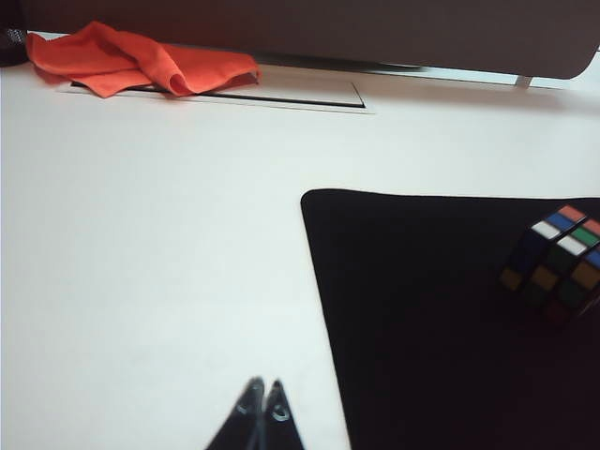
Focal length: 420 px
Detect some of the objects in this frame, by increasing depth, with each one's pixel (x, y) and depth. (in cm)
1. black mat: [429, 352]; 27.7 cm
2. rubik's cube: [554, 266]; 29.7 cm
3. black mesh object: [12, 22]; 52.3 cm
4. orange cloth: [103, 58]; 56.6 cm

